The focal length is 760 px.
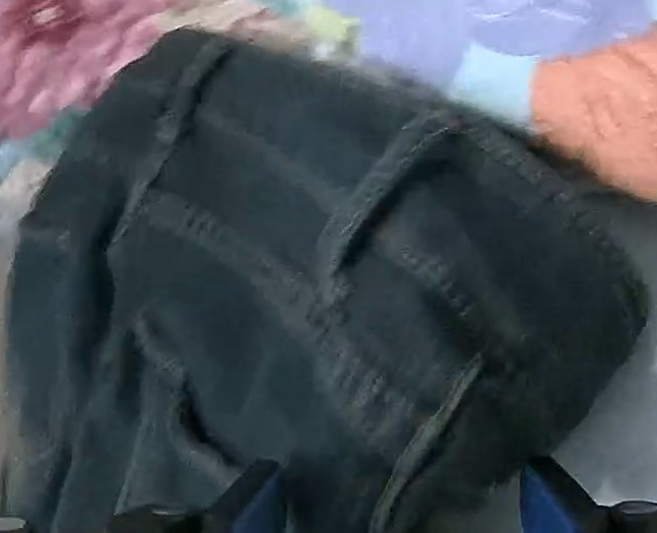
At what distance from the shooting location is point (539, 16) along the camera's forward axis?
0.176m

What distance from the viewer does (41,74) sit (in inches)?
15.03

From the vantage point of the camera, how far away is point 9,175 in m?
0.412

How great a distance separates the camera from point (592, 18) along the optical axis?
162 mm

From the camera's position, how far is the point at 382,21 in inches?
8.99

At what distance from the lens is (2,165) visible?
40.8cm
